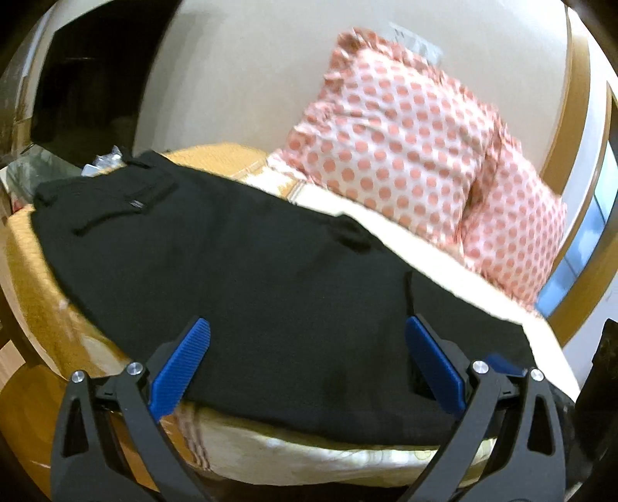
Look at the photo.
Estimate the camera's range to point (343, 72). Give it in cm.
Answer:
45.1 centimetres
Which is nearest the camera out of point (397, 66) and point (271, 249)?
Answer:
point (271, 249)
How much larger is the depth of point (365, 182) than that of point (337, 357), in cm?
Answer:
33.4 centimetres
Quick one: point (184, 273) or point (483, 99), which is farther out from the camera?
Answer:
point (483, 99)
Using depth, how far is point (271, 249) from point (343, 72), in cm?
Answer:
51.6 centimetres
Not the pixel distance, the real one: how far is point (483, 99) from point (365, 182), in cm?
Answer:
48.5 centimetres
